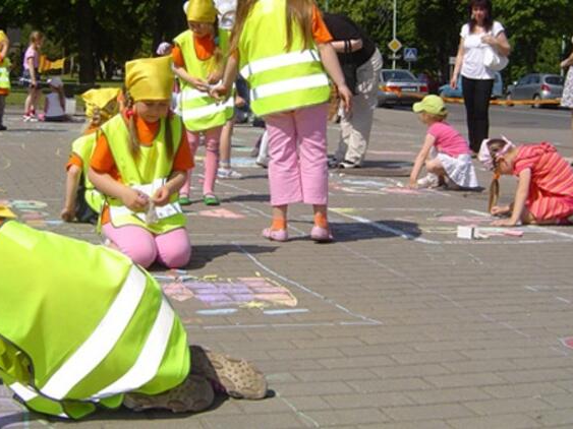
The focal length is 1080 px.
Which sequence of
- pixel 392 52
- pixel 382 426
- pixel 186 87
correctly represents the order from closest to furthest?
pixel 382 426 → pixel 186 87 → pixel 392 52

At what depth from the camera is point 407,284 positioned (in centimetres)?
656

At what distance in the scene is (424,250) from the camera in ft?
25.2

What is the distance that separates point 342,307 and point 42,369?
7.73 ft

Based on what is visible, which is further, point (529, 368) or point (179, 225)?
point (179, 225)

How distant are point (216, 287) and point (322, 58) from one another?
211 cm

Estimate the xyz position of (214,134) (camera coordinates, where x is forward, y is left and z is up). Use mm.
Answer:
(9426, 629, 695)

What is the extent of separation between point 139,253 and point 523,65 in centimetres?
6186

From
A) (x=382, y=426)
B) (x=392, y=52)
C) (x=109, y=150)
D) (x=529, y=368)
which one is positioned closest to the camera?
(x=382, y=426)

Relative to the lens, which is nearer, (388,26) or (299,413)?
(299,413)

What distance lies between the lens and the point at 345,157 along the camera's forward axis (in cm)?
1303

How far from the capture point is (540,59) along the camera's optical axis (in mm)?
67535

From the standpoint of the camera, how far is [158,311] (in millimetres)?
4052

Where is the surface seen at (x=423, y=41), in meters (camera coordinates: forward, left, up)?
(71.68, -9.08, 11.47)

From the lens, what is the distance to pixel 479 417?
416cm

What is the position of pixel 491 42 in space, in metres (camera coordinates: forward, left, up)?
(13.62, -2.57, 2.16)

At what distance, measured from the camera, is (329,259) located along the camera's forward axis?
7236 millimetres

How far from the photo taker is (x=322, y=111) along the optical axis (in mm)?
7592

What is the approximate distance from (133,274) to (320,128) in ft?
12.3

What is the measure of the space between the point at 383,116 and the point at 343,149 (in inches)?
565

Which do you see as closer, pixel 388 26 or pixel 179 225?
pixel 179 225

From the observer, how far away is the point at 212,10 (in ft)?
28.6

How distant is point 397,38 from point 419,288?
6831 cm
